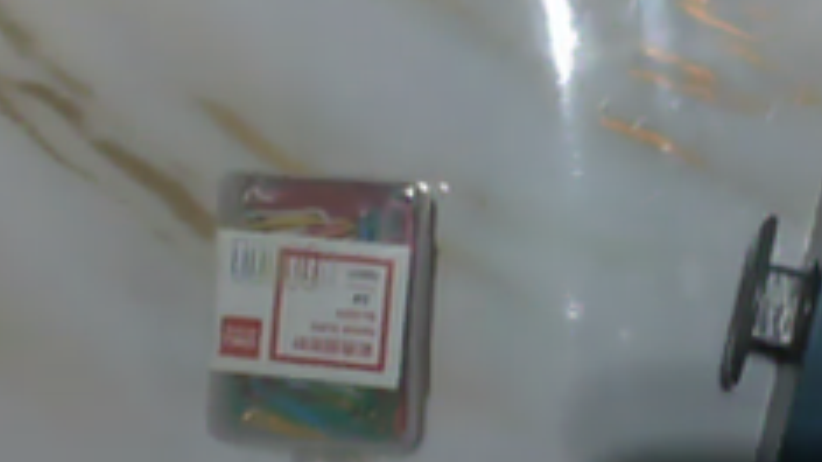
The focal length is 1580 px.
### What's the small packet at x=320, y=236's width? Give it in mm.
52 mm.

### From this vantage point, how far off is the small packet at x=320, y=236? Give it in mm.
395 mm.

